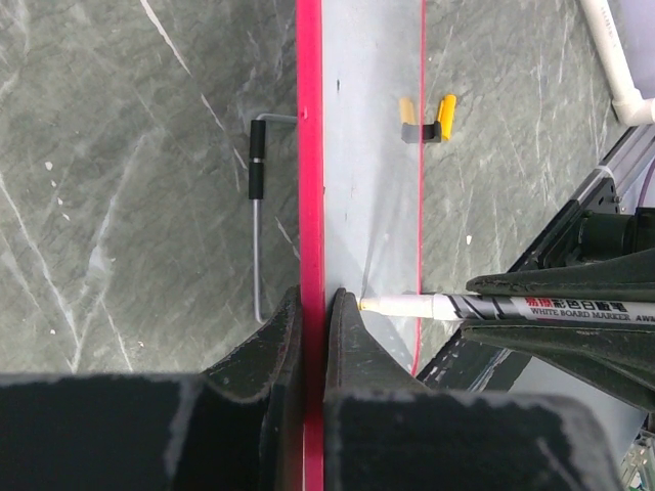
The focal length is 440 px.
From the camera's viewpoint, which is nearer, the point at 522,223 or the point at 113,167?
the point at 113,167

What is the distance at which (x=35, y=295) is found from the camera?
0.829 ft

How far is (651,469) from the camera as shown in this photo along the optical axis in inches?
30.61

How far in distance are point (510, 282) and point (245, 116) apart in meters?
0.23

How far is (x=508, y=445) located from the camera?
0.03 meters

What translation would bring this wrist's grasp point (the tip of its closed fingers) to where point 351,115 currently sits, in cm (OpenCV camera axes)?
(0.9, -6.3, 0.1)

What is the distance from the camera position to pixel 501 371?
19.77 inches

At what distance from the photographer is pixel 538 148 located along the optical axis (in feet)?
1.68

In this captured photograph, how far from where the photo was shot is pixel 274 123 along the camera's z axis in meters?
0.32

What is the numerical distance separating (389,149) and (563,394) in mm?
540

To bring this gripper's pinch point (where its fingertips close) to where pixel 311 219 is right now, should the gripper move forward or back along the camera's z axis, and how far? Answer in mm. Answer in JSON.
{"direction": "back", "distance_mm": 28}

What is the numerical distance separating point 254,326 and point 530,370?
0.39 m

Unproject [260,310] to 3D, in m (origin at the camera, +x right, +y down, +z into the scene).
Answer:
(-0.049, 0.048, 0.330)

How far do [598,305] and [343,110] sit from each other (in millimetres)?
102

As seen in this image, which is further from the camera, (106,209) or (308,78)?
(106,209)

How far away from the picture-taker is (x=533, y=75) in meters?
0.49

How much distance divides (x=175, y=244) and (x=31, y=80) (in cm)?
11.9

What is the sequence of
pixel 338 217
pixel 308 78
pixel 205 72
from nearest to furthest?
1. pixel 308 78
2. pixel 338 217
3. pixel 205 72

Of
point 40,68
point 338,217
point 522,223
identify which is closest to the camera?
point 338,217

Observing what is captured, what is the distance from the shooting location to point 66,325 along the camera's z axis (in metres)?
0.26

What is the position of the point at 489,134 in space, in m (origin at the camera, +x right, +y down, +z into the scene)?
(0.171, -0.117, 0.460)

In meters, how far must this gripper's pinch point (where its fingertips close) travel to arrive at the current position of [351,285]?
0.01

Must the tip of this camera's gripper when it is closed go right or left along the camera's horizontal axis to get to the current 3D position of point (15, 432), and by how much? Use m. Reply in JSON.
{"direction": "left", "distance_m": 0.022}

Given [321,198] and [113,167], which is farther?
[113,167]

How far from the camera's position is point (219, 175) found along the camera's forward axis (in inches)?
11.98

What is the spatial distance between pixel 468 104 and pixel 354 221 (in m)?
0.34

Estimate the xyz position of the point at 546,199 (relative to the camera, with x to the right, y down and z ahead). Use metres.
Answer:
(0.269, -0.056, 0.533)
